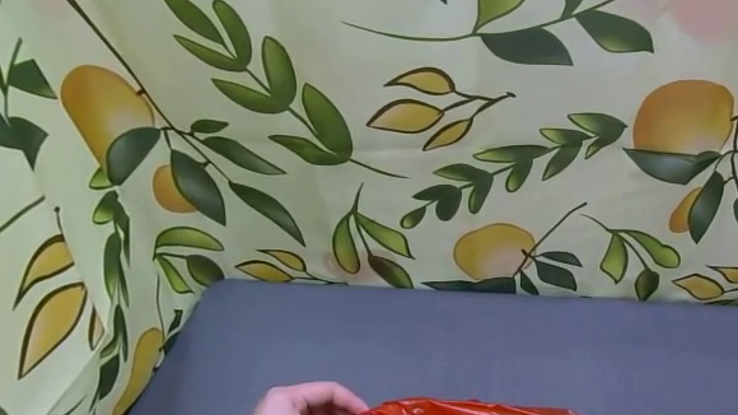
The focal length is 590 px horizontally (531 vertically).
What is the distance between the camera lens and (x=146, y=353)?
2.276 feet

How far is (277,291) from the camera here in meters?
0.877

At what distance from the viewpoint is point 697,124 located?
54.3 cm

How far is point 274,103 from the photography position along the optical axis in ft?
2.112

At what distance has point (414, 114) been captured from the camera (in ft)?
2.023

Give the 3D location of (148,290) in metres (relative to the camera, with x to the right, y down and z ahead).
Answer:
(-0.224, 0.098, 0.677)

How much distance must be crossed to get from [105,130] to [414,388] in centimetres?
45.3

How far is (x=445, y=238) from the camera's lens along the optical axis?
75.6 centimetres

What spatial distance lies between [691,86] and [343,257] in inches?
19.47

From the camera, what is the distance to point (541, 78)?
57.0 centimetres

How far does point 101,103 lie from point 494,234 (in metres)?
0.452

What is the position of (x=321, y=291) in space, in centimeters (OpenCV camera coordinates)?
(-6.3, 13.3, 86.8)

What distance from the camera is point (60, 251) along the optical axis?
1.488 feet

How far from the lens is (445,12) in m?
0.537

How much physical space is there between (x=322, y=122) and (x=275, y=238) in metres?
0.241

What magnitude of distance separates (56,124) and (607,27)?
47.3 cm

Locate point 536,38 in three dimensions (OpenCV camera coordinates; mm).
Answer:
(155, -175, 538)
